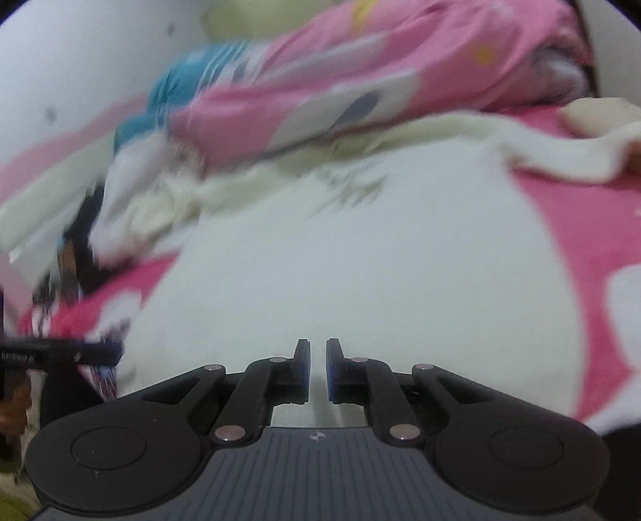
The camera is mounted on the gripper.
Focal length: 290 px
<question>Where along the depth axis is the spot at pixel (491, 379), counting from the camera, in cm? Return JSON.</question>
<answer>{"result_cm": 14.5}</answer>
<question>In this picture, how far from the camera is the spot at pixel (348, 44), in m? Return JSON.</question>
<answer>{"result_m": 0.431}</answer>
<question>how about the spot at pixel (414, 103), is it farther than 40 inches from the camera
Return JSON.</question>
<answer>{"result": false}</answer>
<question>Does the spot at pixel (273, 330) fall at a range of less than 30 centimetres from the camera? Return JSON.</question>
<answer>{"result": true}</answer>
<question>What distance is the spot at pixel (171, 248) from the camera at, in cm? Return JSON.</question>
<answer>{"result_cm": 45.2}</answer>
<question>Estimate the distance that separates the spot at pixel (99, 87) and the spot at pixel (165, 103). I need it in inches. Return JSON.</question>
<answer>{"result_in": 32.4}</answer>
